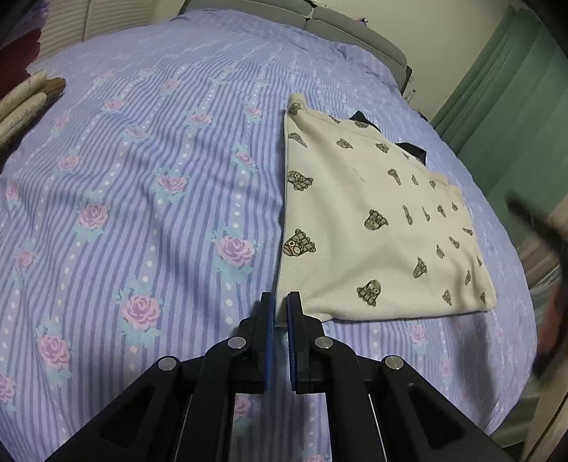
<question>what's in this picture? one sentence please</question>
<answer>a black two-fingered gripper is reaching toward a cream garment with a small dark print, lying on a bed with a striped floral sheet.</answer>
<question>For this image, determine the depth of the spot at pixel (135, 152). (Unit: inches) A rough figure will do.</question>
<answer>The distance between the lens and the spot at pixel (135, 152) is 5 inches.</answer>
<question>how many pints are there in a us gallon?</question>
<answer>there are 8 pints in a us gallon.</answer>
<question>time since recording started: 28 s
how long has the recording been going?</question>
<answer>28 seconds</answer>
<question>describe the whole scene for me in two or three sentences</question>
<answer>a bed is covered with a lilac-blue striped sheet decorated with pink roses, and a cream piece of clothing with a dark pattern lies on it near the tips of a black gripper. a grey headboard stands at the far end, with a green curtain on the right and some stacked fabric at the left edge. part of a blurry dark object and what looks like a person's hand show at the right edge.</answer>
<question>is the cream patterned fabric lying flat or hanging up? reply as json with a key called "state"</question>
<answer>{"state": "lying flat"}</answer>
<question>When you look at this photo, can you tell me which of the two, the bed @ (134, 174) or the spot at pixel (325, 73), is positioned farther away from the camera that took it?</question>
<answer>From the camera's viewpoint, the farther of the bed @ (134, 174) and the spot at pixel (325, 73) is the spot at pixel (325, 73).</answer>
